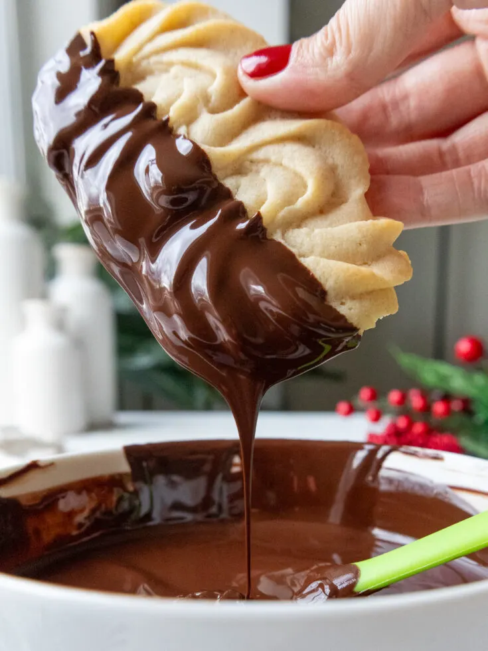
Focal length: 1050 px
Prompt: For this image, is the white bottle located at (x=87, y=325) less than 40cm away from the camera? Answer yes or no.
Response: No

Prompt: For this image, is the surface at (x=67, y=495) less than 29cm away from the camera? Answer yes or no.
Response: No

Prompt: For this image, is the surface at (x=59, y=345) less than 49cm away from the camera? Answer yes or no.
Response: No

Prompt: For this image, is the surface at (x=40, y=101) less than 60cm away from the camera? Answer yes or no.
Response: Yes

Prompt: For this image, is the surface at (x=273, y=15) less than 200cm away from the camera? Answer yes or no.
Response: Yes

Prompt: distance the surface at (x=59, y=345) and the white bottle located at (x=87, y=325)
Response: Approx. 2.2in

